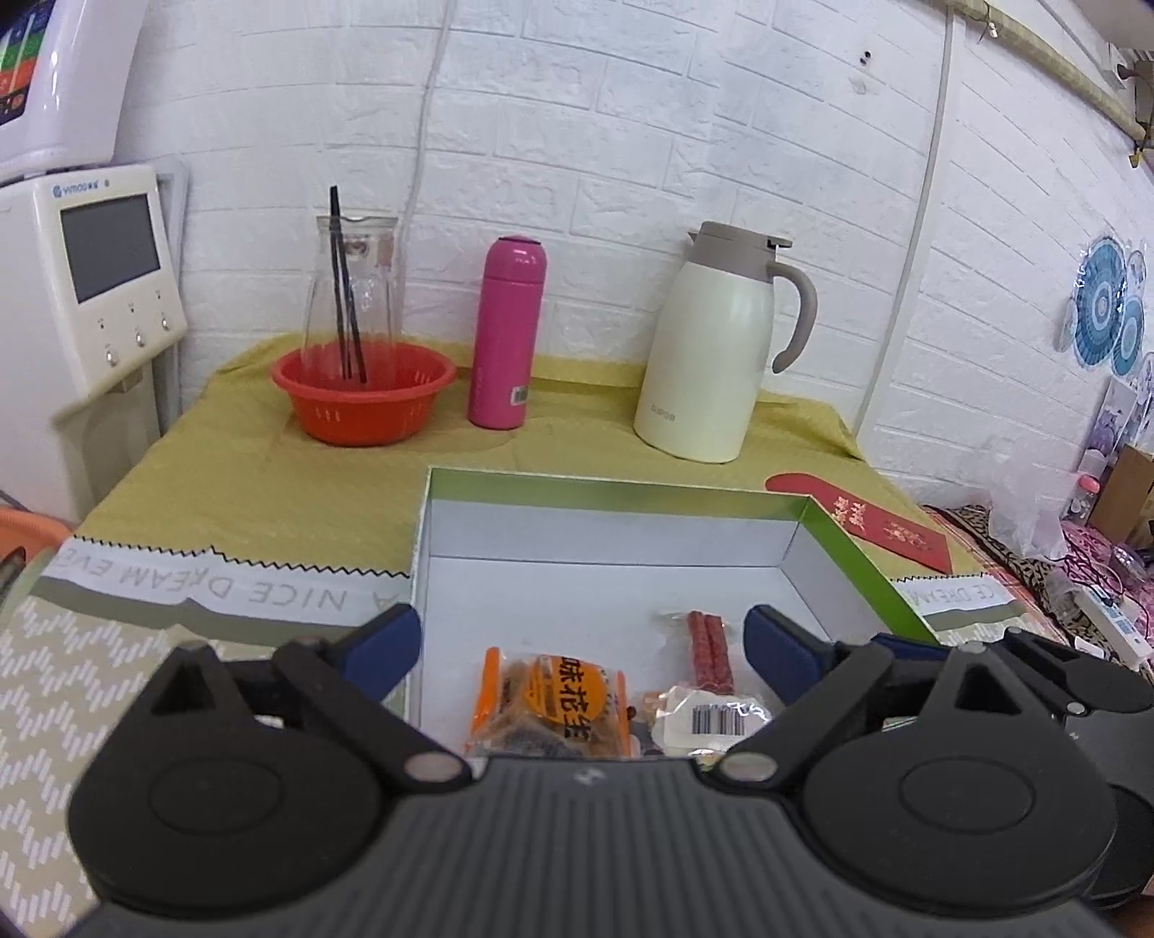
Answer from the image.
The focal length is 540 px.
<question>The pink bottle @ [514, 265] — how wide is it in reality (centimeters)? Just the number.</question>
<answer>6</answer>
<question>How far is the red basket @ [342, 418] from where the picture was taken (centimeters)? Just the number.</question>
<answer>44</answer>
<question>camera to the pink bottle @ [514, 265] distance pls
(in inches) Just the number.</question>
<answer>20</answer>
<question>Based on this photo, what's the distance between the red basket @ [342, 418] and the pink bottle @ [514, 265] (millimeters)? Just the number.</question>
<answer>221</answer>
